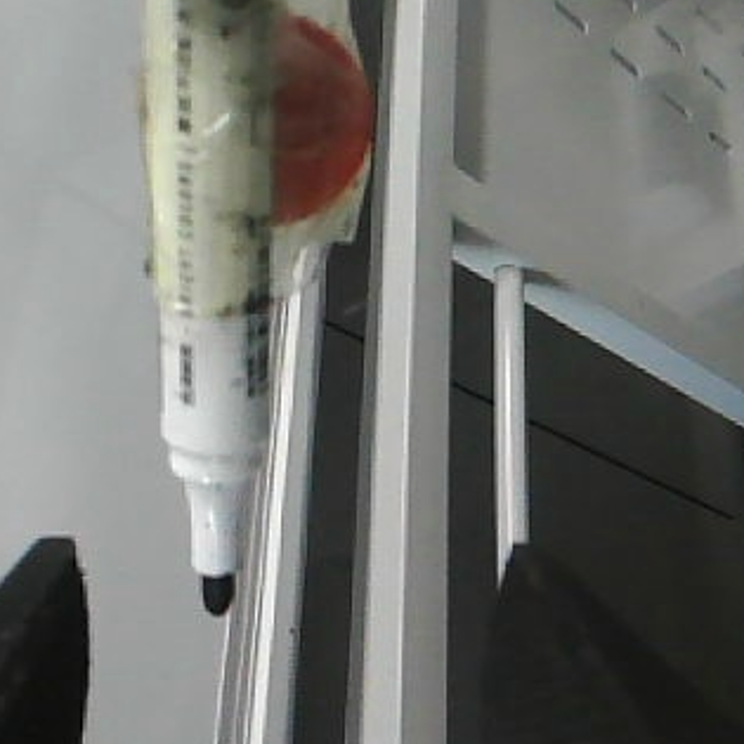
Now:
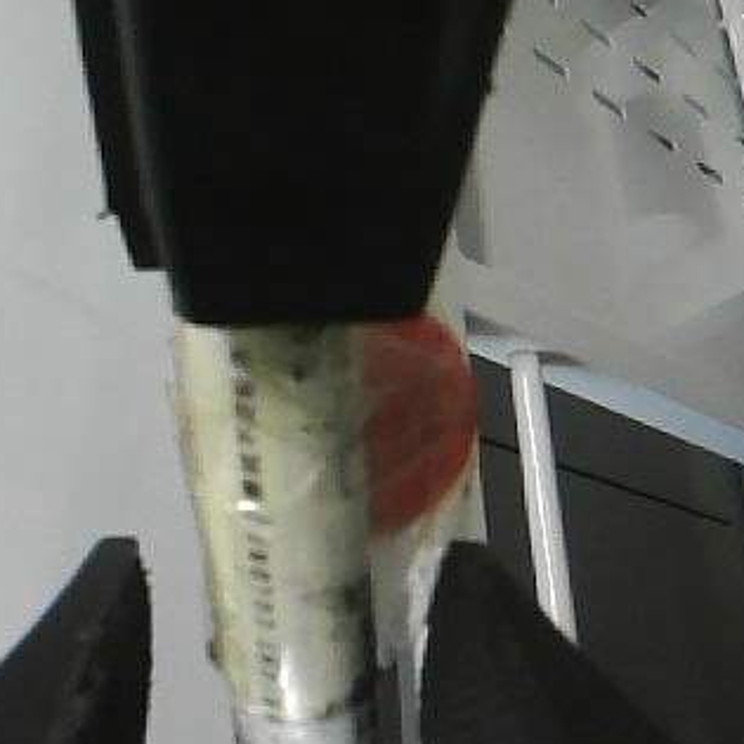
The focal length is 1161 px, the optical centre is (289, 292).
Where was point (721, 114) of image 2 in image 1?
[739, 90]
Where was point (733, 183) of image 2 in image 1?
[743, 156]
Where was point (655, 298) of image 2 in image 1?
[649, 247]
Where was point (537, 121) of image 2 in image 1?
[550, 67]
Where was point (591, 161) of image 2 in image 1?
[600, 112]
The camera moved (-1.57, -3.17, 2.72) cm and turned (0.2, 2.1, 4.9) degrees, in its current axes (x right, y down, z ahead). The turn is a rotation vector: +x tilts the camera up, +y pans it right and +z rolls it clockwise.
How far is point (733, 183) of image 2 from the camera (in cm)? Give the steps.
Same point in image 1: (743, 156)
Lens distortion: small
With the camera's turn undone = (743, 156) rotated by (-0.2, -2.1, -4.9) degrees = (682, 126)
Shift in y = 126 - 183 = -57 px
Pixels from centre = 126 - 292 = -166 px
Depth = (focal length · move down - pixels from centre · move ahead) / shift = (1161 · (-3.17) - (-166) · 2.72) / (-57) = (-3680.37 - (-451.52)) / (-57) = -3228.85 / (-57) = 56.6 cm
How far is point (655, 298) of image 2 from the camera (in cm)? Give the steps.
Same point in image 1: (649, 247)
Lens distortion: small
With the camera's turn undone = (649, 247) rotated by (-0.2, -2.1, -4.9) degrees = (598, 223)
Shift in y = 223 - 298 = -75 px
Pixels from centre = 223 - 292 = -69 px
Depth = (focal length · move down - pixels from centre · move ahead) / shift = (1161 · (-3.17) - (-69) · 2.72) / (-75) = (-3680.37 - (-187.68)) / (-75) = -3492.69 / (-75) = 46.6 cm
